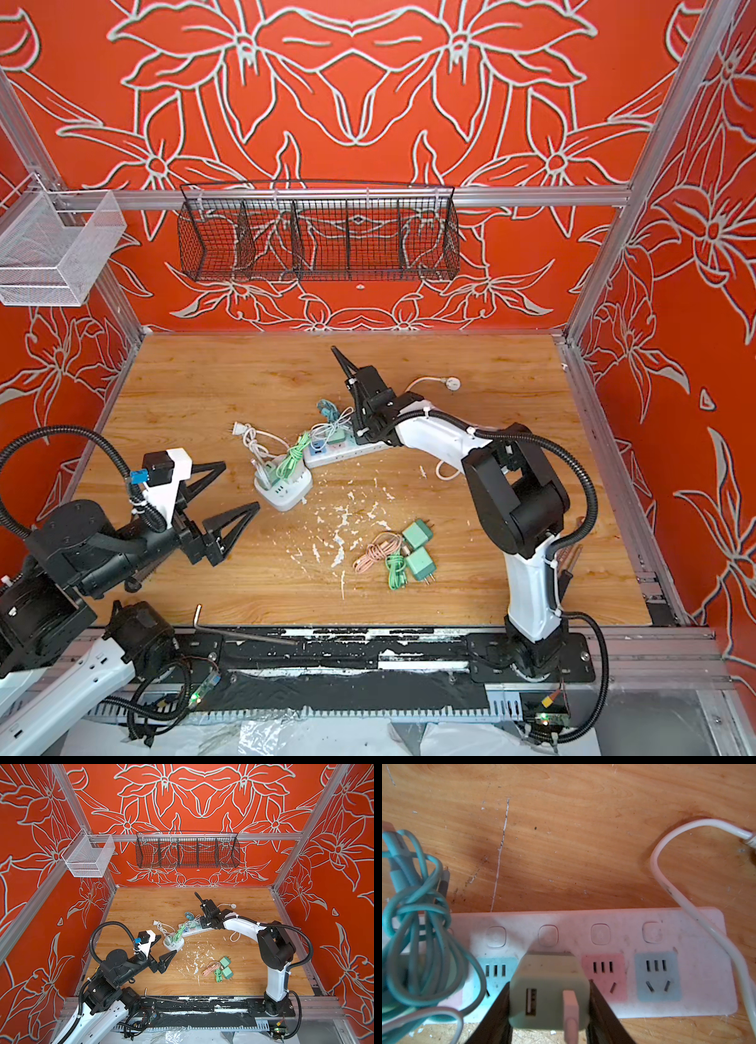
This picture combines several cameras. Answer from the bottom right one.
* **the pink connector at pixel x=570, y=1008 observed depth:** 6.7cm
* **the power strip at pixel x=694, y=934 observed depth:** 14.2cm
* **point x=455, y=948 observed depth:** 8.3cm
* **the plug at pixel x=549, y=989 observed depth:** 7.7cm
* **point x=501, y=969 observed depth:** 12.1cm
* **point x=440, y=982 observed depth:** 6.9cm
